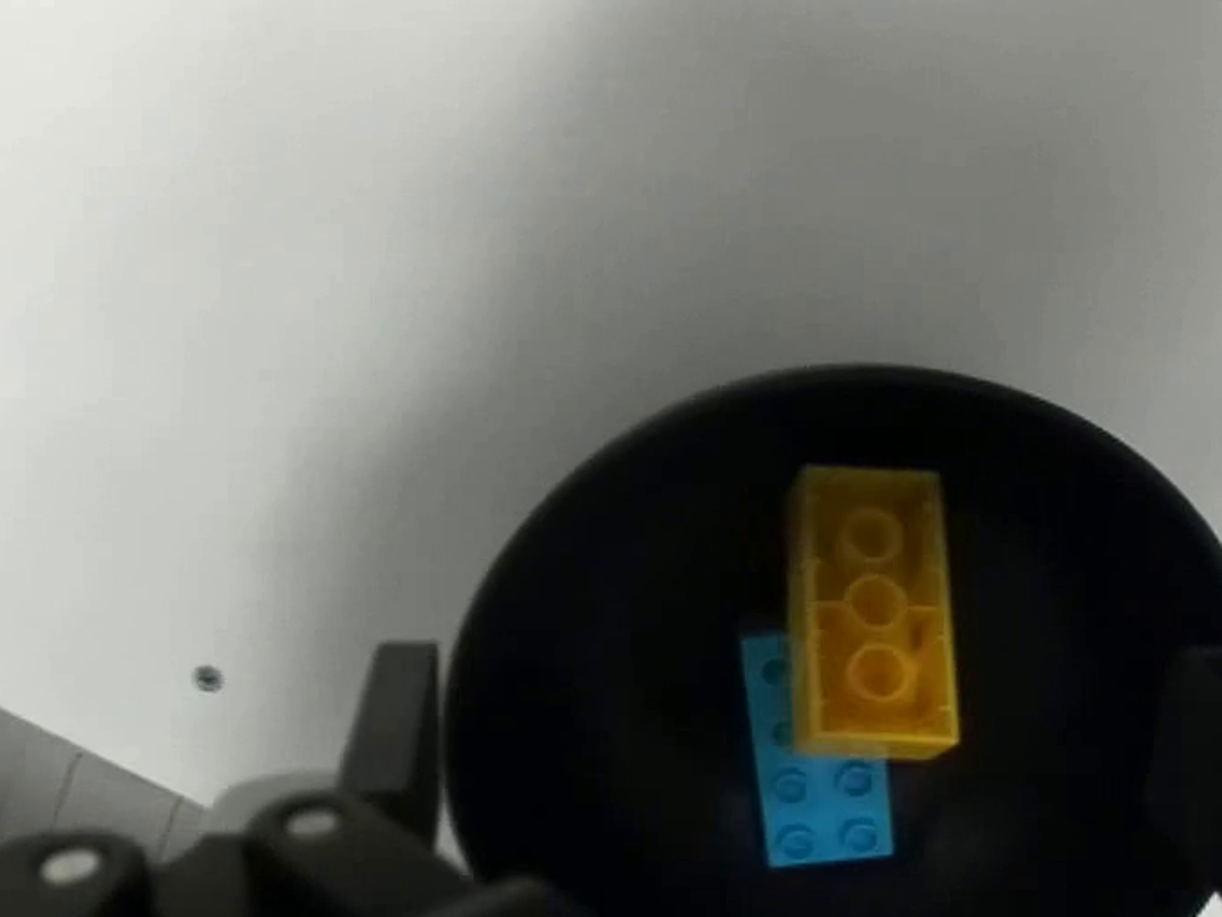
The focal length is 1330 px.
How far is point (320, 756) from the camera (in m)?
0.366
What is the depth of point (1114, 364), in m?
0.306
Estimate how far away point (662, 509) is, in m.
0.309
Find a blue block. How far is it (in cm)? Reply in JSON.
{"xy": [823, 793], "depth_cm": 33.1}
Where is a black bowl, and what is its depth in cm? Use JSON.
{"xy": [1031, 883], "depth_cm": 32.3}
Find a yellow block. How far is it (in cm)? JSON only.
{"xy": [872, 635], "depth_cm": 28.3}
